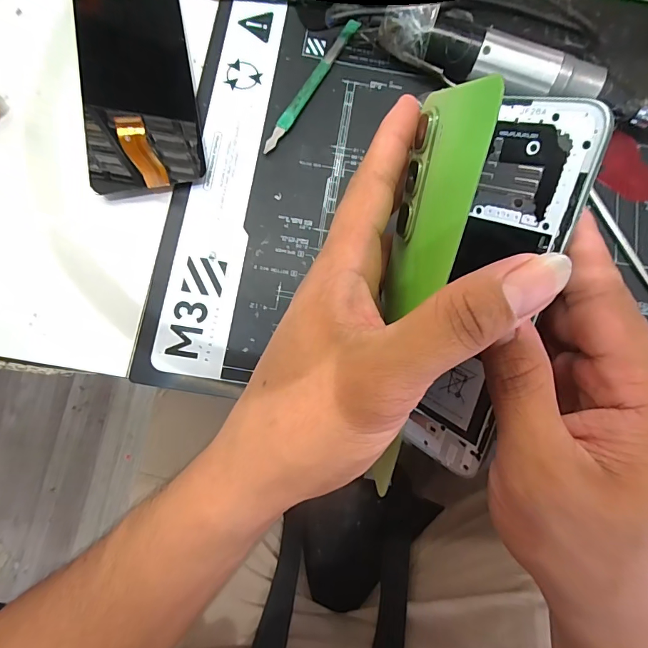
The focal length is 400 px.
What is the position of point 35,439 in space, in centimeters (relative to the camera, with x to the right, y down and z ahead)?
(-69.9, 28.1, 97.8)

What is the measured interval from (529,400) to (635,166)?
9.36 inches

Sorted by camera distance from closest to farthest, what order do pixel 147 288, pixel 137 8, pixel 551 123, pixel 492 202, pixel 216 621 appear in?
pixel 551 123
pixel 492 202
pixel 147 288
pixel 216 621
pixel 137 8

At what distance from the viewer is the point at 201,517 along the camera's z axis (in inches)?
5.99

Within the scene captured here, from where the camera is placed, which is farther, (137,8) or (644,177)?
(137,8)

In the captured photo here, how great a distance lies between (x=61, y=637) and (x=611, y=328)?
25.3cm

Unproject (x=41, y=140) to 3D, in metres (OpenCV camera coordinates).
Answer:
(-0.182, -0.119, 0.261)

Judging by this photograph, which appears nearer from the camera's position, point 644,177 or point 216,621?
point 644,177

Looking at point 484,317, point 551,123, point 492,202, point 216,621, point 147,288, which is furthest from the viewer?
point 216,621

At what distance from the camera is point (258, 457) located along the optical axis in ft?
0.462

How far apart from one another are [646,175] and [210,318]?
30.8 cm

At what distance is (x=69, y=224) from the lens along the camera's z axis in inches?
10.00

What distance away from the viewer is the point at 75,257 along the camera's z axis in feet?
0.824

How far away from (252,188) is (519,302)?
19.3cm

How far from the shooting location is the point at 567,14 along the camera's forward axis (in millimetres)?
295

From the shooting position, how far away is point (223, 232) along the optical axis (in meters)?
0.258

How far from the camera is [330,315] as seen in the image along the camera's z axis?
0.468 feet

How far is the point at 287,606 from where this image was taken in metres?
0.405

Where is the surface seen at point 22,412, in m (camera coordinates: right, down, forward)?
(-0.735, 0.215, 0.984)

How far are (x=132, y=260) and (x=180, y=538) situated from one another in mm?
170

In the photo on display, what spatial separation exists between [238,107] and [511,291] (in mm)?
230

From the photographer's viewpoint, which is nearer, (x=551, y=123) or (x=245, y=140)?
(x=551, y=123)

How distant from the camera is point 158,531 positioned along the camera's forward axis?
0.159 m
